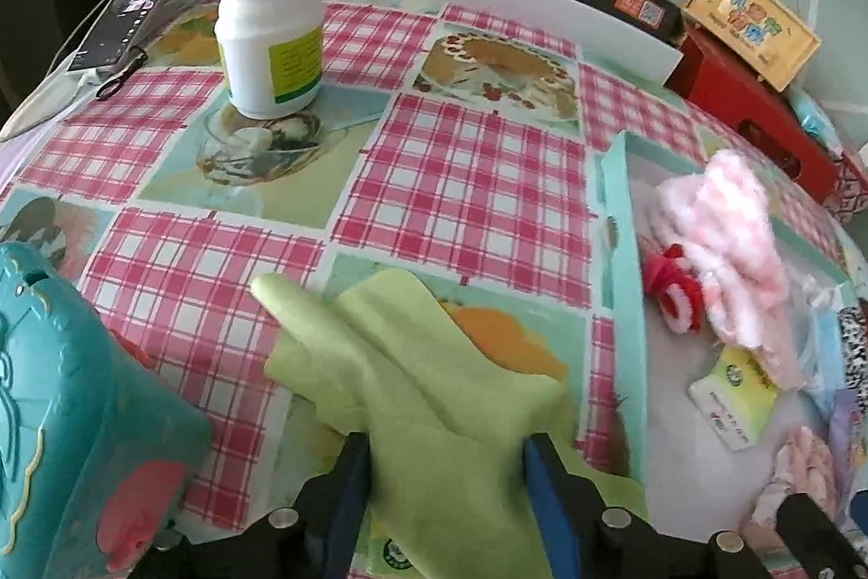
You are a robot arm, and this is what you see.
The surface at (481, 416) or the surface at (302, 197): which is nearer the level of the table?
The surface at (302, 197)
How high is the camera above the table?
14.6cm
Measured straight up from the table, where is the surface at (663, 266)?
2.6cm
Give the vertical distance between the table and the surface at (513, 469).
3.2cm
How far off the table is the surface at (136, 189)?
0.0cm
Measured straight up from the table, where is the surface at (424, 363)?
2.1cm
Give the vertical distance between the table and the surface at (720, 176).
4.9cm
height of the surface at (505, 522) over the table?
3.7cm
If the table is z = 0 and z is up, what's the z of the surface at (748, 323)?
5.3cm
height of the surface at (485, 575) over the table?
3.8cm
